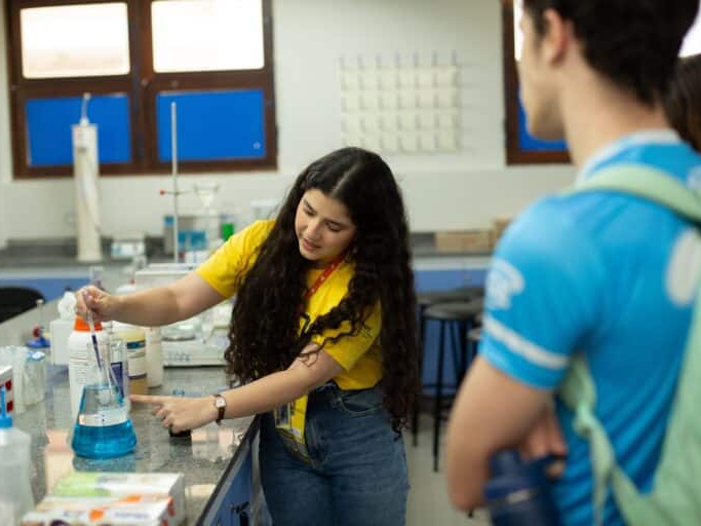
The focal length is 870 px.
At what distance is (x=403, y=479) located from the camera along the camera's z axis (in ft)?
6.59

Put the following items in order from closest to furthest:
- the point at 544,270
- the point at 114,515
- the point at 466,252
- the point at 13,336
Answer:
the point at 544,270
the point at 114,515
the point at 13,336
the point at 466,252

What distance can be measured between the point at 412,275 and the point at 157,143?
364 cm

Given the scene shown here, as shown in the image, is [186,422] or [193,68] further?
[193,68]

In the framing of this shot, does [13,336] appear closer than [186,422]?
No

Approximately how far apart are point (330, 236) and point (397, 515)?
65 centimetres

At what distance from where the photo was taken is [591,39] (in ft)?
3.01

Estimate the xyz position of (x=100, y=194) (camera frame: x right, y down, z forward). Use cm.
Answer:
(-151, -41, 526)

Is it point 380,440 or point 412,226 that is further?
point 412,226

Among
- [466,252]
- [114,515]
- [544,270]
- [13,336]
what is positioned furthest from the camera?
[466,252]

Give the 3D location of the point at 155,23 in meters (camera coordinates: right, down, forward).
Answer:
(-1.17, -1.44, 5.22)

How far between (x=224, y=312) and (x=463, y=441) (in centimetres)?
205

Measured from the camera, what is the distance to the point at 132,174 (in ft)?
17.4

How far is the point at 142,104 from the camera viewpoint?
5.27m

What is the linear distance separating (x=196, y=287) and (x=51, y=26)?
3.89 m

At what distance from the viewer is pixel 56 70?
5.35m

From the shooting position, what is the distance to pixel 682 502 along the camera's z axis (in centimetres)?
91

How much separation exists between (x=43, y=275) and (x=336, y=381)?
357 cm

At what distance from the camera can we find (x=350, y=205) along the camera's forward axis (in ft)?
6.07

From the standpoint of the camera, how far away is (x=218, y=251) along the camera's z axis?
6.93 feet

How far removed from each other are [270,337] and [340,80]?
3.44m

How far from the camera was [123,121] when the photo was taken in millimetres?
5298

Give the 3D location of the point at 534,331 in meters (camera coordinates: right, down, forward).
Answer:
(0.18, 0.07, 0.87)
